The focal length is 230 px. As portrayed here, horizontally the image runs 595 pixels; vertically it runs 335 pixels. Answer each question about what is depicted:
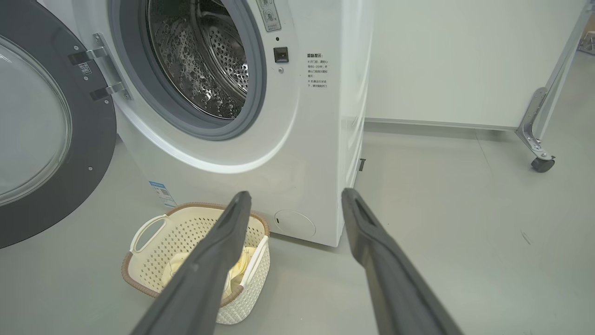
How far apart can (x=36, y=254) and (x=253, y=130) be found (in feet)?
2.78

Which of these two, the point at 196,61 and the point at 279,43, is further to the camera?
the point at 196,61

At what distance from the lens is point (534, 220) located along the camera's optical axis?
0.61 metres

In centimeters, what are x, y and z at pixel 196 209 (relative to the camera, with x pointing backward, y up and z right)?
(-59.7, -10.9, -25.6)

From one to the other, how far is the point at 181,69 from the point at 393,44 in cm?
71.4

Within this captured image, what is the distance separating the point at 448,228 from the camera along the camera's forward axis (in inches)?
24.47

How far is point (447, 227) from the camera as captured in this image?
2.056ft

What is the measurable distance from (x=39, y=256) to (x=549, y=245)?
1.44 metres

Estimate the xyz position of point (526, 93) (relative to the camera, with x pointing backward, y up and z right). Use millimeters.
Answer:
(-790, 262, 817)

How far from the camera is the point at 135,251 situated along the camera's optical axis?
0.49 metres

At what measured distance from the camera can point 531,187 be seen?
0.70 meters

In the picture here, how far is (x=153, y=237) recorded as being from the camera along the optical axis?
0.54m

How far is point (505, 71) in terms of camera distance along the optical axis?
776 mm

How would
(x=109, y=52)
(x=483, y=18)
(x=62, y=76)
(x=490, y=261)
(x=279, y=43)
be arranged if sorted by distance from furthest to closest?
(x=483, y=18) > (x=490, y=261) > (x=109, y=52) > (x=62, y=76) > (x=279, y=43)

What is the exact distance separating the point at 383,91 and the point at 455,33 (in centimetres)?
29.4

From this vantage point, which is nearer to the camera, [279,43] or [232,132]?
[279,43]

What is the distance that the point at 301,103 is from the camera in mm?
367

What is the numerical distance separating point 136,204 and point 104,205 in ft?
0.42

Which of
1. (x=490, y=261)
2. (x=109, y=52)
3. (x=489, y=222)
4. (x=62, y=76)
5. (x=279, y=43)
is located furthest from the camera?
(x=489, y=222)

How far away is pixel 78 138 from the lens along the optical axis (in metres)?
0.44

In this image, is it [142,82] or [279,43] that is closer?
[279,43]

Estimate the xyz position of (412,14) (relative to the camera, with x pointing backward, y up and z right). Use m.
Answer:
(-0.762, 0.512, 0.388)

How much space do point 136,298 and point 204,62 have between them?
621mm
